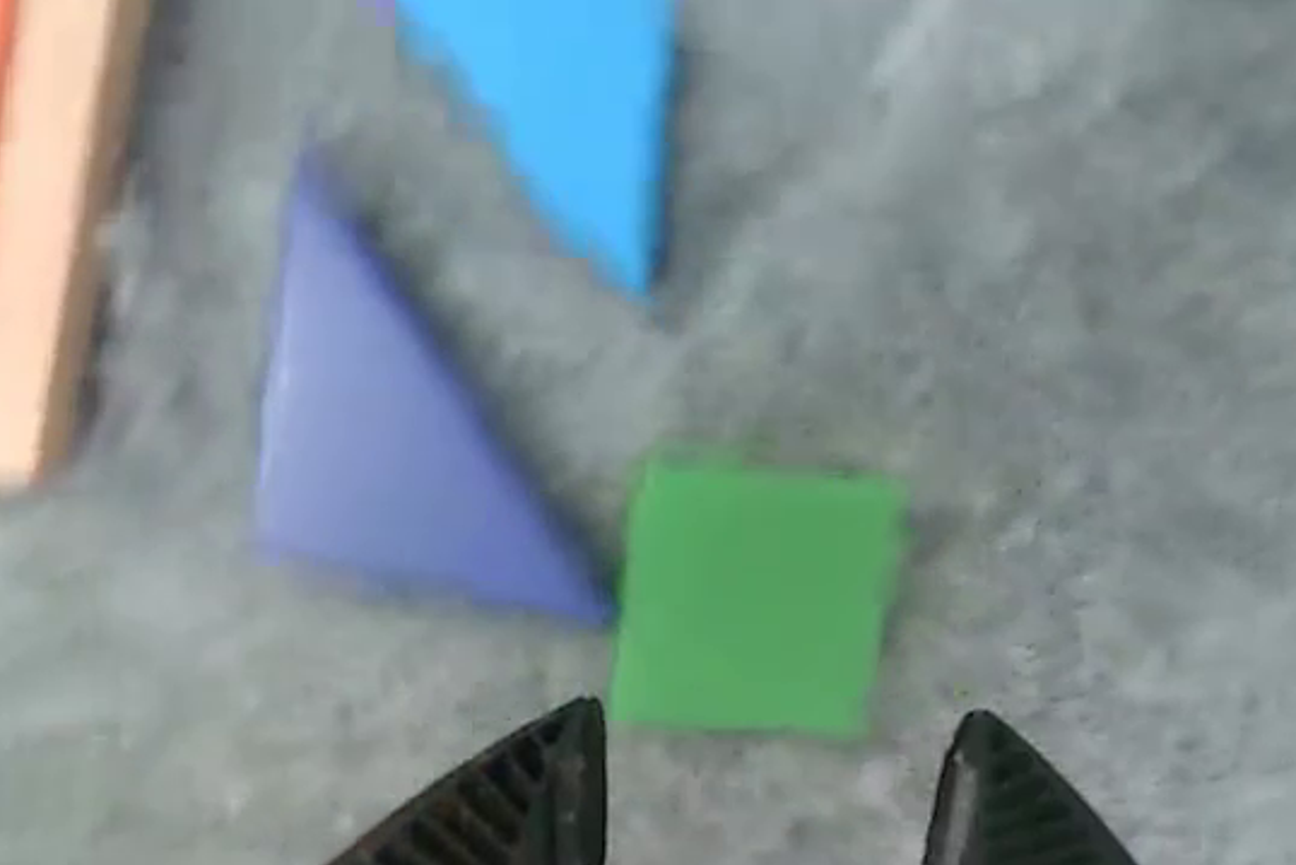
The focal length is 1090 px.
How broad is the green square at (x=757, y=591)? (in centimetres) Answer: 3.5 cm
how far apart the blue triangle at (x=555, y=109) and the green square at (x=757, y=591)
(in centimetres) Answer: 6.3 cm
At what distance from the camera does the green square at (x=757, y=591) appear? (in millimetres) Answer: 141 mm
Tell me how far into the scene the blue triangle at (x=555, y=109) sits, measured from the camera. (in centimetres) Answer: 12.7 cm
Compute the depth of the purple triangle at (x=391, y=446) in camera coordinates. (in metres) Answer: 0.135 m
